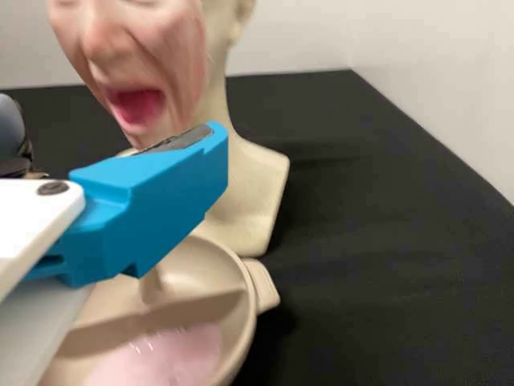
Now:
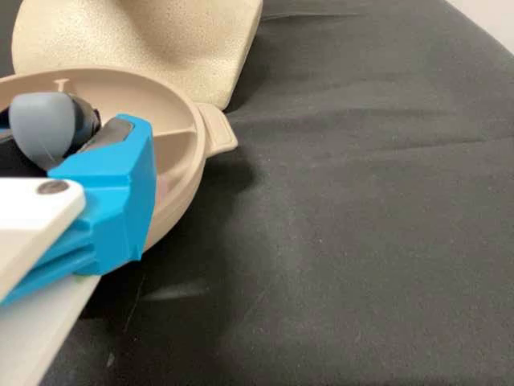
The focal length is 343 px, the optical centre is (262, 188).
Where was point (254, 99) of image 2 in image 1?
[288, 242]
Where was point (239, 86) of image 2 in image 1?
[274, 230]
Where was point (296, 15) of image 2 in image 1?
[316, 159]
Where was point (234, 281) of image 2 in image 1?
out of view
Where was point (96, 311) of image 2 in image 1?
out of view
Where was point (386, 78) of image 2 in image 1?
[400, 218]
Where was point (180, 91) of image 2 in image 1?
[232, 252]
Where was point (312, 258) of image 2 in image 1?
out of view
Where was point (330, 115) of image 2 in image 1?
[355, 256]
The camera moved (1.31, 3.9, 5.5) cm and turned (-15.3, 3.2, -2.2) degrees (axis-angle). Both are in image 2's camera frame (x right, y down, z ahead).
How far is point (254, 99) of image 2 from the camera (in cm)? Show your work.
In image 1: (288, 242)
Lens distortion: small
With the camera's turn undone = (288, 242) rotated by (15.3, -3.2, 2.2) degrees = (268, 150)
Parallax in y = 150 - 99 = 51 px
Pixels from centre = 150 - 188 = -38 px
Depth = (focal length · move down - pixels from centre · move ahead) / parallax = (343 · 3.9 - (-38) · 5.5) / 51 = (1337.7 - (-209)) / 51 = 1546.7 / 51 = 30.3 cm
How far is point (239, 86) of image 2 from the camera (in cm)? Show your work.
In image 1: (274, 230)
Lens distortion: small
With the camera's turn undone = (274, 230) rotated by (15.3, -3.2, 2.2) degrees = (255, 138)
Parallax in y = 138 - 86 = 52 px
Pixels from centre = 138 - 188 = -50 px
Depth = (focal length · move down - pixels from centre · move ahead) / parallax = (343 · 3.9 - (-50) · 5.5) / 52 = (1337.7 - (-275)) / 52 = 1612.7 / 52 = 31.0 cm
